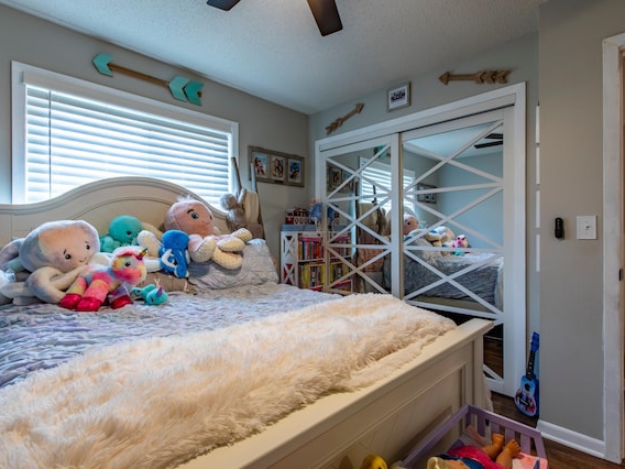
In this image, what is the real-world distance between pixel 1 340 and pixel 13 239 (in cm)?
98

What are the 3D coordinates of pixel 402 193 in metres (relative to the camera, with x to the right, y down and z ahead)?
(0.78, -0.36, 2.82)

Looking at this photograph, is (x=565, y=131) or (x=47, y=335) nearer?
(x=47, y=335)

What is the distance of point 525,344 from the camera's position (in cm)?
212

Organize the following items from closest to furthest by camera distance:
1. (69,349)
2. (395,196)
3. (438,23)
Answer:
(69,349), (438,23), (395,196)

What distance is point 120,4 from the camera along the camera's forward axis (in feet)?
6.27

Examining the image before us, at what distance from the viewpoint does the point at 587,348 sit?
1649 mm

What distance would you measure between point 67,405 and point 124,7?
2.18 meters

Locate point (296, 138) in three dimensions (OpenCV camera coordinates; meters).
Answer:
(-0.17, -1.04, 3.53)

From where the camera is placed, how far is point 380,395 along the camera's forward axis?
0.83m

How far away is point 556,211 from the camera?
1.75m

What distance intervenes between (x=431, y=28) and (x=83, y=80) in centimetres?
232

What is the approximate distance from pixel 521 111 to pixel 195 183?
8.26 ft

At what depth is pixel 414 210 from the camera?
9.00 feet

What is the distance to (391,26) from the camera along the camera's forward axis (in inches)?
81.4

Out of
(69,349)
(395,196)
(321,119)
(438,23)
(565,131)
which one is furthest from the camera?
(321,119)

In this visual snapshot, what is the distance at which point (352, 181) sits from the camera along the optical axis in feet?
10.5

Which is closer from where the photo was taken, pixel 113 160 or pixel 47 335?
pixel 47 335

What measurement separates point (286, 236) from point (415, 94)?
1.66 m

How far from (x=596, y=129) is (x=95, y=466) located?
7.39 ft

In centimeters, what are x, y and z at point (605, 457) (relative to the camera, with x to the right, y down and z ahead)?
(145, 110, 158)

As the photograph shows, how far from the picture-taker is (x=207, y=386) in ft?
2.20
